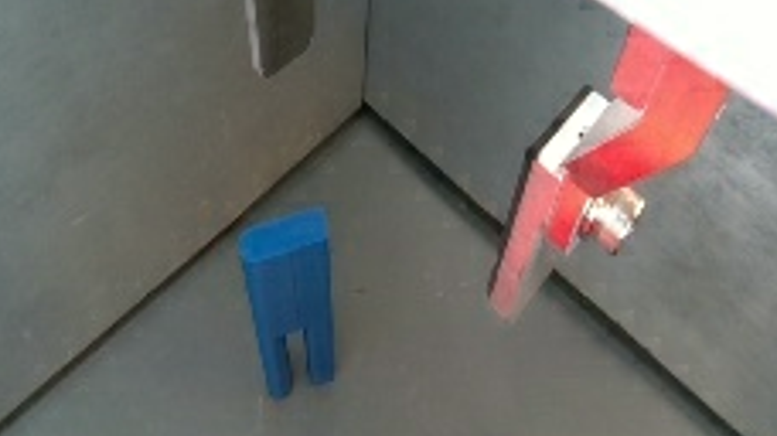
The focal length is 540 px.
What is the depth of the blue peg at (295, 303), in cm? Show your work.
Physical size ≈ 3.6 cm
Opposite edges: (253, 310), (327, 298)
Size in the image = √((327 - 253)² + (310 - 298)²) = 75 px
Distance from the camera = focal length · physical size / size in the image = 540 · 3.6 / 75 = 25.9 cm
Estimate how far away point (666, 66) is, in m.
0.086
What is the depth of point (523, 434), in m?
0.299
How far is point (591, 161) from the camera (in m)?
0.099
